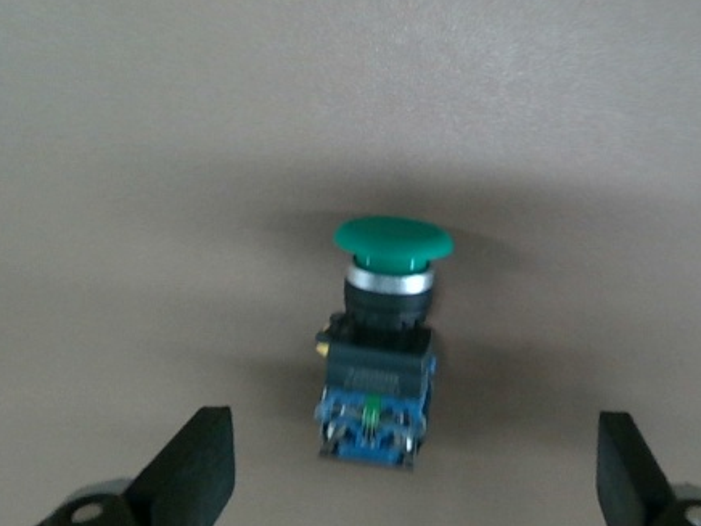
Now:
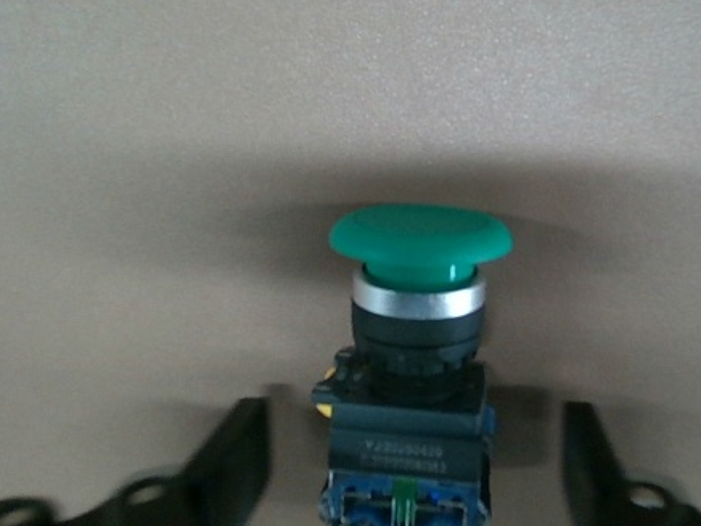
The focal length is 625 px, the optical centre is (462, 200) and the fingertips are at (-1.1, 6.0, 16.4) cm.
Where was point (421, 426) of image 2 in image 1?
[386, 362]
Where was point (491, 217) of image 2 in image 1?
[442, 229]
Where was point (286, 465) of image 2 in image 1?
[293, 387]
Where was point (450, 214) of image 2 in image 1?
[415, 225]
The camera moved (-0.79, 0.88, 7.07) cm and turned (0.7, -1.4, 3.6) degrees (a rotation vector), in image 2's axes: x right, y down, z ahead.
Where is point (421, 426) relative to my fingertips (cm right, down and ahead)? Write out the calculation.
Same point in image 1: (386, 362)
Lens distortion: small
Corrected for the turn = (386, 362) rotated by (-0.7, 1.4, -3.6) degrees = (412, 374)
Disparity in y = 374 − 426 = -52 px
Pixels from centre = 374 − 200 = 174 px
Depth = (focal length × move down − pixels from centre × move ahead) ÷ disparity = (625 × 0.88 − 174 × 7.07) ÷ (-52) = (550 − 1230.18) ÷ (-52) = -680.18 ÷ (-52) = 13.1 cm
Right of the camera = (x − centre x) × depth ÷ focal length = (421 − 462) × 13.1 ÷ 625 = -0.9 cm
Down from the camera = (y − centre y) × depth ÷ focal length = (426 − 200) × 13.1 ÷ 625 = 4.7 cm
From the fingertips = (right, down, depth) − fingertips = (-0.9, 4.7, 13.1) − (-1.1, 6.0, 16.4) = (0.2, -1.3, -3.3) cm
Between the fingers? maybe
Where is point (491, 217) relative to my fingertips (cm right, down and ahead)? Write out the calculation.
Same point in image 1: (442, 229)
Lens distortion: small
Corrected for the turn = (442, 229) rotated by (-0.7, 1.4, -3.6) degrees = (459, 237)
Disparity in x = 459 − 491 = -32 px
Pixels from centre = 459 − 462 = -3 px
Depth = (focal length × move right − pixels from centre × move ahead) ÷ disparity = (625 × (-0.79) − (-3) × 7.07) ÷ (-32) = (-493.75 − (-21.21)) ÷ (-32) = -472.54 ÷ (-32) = 14.8 cm
Right of the camera = (x − centre x) × depth ÷ focal length = (491 − 462) × 14.8 ÷ 625 = 0.7 cm
Down from the camera = (y − centre y) × depth ÷ focal length = (217 − 200) × 14.8 ÷ 625 = 0.4 cm
From the fingertips = (right, down, depth) − fingertips = (0.7, 0.4, 14.8) − (-1.1, 6.0, 16.4) = (1.8, -5.6, -1.6) cm
Between the fingers? no
